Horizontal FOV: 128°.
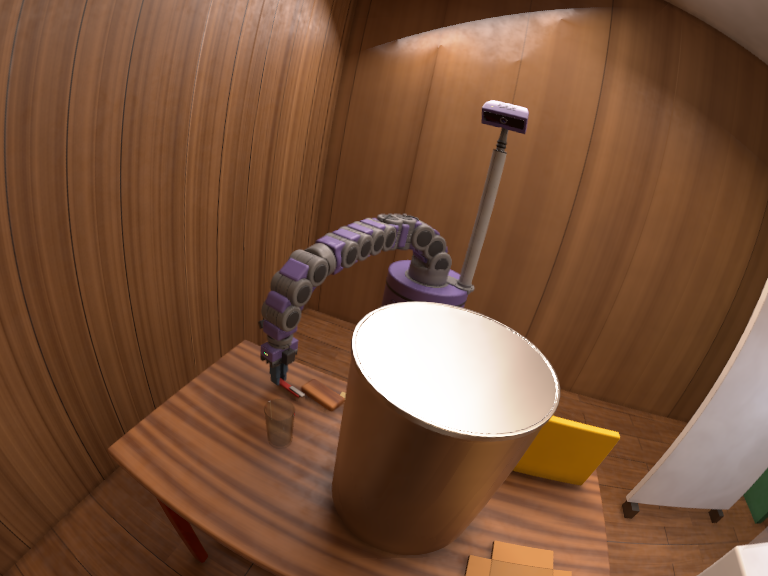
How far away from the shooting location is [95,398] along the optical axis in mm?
996

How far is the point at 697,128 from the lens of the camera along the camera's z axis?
1.461 meters

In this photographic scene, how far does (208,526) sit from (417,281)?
1.058 m

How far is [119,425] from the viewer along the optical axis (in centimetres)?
113.8

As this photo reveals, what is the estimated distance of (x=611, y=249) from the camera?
1.978 m

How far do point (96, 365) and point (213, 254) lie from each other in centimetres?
79.0

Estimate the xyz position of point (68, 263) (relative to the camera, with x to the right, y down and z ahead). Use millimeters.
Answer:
(-1045, -81, 800)

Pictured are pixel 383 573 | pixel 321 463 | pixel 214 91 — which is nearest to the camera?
pixel 383 573

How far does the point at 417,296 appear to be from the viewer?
1253 millimetres

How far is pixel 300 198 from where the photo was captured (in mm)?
2229

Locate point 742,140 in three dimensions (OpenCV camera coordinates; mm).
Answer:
(2562, -1054, 1323)

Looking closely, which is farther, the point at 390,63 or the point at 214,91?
the point at 390,63

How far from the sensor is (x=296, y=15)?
1.417 m

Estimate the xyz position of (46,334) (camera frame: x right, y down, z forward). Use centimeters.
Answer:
(-112.9, 15.6, 75.0)

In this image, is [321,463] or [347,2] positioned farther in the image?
[347,2]

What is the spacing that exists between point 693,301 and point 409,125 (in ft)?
8.130

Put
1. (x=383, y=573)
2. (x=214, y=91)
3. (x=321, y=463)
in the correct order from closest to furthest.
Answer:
(x=383, y=573), (x=321, y=463), (x=214, y=91)

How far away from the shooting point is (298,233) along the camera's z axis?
2.361 meters

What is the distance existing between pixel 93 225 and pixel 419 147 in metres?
1.927

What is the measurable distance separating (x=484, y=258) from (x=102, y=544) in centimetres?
268.5

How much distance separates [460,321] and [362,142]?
6.507 feet

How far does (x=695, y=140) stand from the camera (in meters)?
1.498

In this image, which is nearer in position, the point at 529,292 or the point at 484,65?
the point at 484,65
